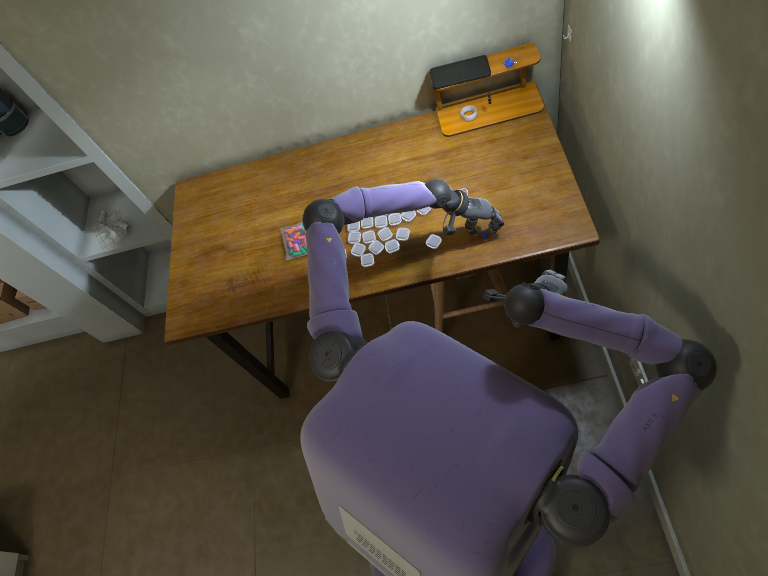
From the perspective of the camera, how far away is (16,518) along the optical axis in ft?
7.38

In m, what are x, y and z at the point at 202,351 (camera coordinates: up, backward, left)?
(-0.273, -2.434, 0.779)

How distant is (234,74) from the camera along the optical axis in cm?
157.7

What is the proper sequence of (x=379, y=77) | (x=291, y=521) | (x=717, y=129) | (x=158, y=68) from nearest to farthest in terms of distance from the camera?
(x=717, y=129)
(x=158, y=68)
(x=379, y=77)
(x=291, y=521)

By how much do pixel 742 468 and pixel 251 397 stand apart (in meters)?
1.70

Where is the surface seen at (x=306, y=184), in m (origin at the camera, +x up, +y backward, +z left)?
(0.318, -1.742, 0.238)

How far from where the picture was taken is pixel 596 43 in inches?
53.24

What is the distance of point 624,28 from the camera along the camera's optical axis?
45.90 inches

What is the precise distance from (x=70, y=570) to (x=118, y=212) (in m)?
1.36

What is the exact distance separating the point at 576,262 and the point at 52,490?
2248 mm

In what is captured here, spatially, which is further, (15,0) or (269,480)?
(269,480)

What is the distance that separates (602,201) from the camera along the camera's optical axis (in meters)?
1.61

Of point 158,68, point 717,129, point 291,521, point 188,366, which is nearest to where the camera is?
point 717,129

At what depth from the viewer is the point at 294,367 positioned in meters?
2.30

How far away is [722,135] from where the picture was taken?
2.902 feet

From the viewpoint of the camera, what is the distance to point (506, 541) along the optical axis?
2.804 ft

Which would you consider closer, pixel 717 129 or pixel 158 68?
pixel 717 129

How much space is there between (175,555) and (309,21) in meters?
1.83

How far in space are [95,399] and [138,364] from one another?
0.23m

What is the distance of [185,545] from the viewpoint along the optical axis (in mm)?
2048

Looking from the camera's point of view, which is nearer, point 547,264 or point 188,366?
point 547,264

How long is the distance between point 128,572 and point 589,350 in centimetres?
185.2

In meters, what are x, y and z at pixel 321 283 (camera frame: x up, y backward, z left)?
(0.009, -1.159, 0.128)
